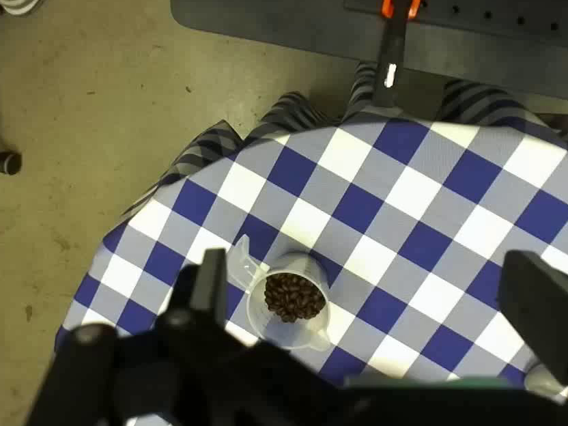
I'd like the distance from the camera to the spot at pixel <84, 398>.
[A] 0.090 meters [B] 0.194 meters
A
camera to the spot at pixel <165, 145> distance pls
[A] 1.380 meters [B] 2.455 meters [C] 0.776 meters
A
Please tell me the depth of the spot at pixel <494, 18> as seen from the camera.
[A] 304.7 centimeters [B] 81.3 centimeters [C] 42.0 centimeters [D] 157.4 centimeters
C
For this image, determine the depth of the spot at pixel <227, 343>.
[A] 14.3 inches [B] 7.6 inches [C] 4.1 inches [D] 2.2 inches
C
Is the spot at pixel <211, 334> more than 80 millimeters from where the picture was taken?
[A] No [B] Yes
B
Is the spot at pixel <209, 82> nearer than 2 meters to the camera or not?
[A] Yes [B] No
A
